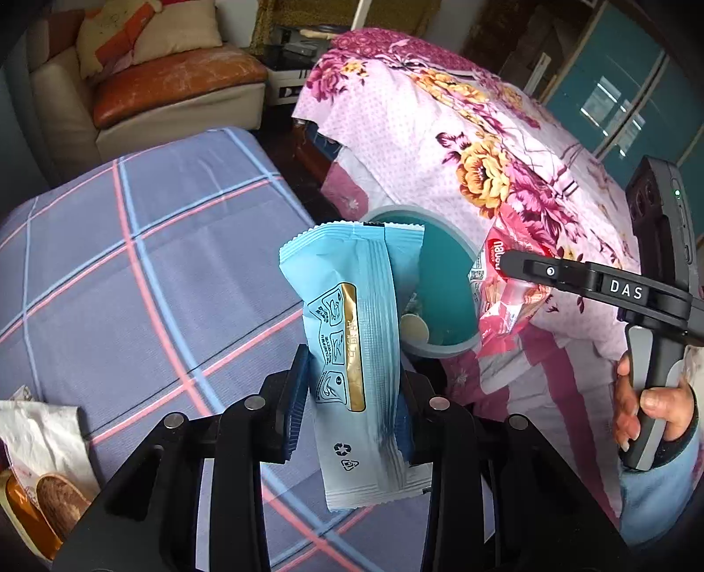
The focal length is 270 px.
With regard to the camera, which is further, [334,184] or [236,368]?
[334,184]

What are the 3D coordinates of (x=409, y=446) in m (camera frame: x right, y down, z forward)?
(0.019, 0.047, 0.068)

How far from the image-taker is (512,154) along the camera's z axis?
0.376 metres

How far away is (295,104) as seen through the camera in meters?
1.131

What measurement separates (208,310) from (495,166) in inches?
16.60

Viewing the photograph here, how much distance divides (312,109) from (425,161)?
1.144ft

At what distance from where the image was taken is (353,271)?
0.326 ft

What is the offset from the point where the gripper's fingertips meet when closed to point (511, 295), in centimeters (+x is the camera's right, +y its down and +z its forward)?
(11.2, -2.9, 2.7)

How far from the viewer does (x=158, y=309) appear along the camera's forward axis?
18.7 cm

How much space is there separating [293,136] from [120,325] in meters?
0.747

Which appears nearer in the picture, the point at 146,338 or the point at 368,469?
the point at 368,469

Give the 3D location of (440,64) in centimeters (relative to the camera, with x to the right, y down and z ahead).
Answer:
(26.7, -61.4, 52.7)

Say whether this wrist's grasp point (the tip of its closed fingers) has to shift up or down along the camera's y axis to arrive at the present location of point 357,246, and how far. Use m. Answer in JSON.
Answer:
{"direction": "up", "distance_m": 0.051}

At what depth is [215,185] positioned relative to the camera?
0.862ft

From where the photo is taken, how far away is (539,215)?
31.2 centimetres

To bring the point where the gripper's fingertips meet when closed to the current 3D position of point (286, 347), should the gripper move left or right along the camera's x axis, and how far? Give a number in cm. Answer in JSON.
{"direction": "left", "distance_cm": 4.5}

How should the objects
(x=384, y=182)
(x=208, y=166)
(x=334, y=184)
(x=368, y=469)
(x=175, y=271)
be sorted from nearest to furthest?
1. (x=368, y=469)
2. (x=175, y=271)
3. (x=208, y=166)
4. (x=384, y=182)
5. (x=334, y=184)

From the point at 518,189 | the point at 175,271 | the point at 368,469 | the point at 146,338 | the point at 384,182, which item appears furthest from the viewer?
the point at 384,182

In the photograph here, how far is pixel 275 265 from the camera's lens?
0.235 meters

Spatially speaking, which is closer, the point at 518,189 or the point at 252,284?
the point at 252,284

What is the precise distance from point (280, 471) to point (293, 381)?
123 millimetres

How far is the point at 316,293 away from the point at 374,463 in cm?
7.1

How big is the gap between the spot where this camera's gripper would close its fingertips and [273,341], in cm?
9.1

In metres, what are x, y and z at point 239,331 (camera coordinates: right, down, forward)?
(-0.082, 0.035, 0.200)

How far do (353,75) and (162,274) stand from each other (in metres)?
0.514

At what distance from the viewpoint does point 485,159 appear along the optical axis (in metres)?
0.345

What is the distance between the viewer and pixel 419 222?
42.2 cm
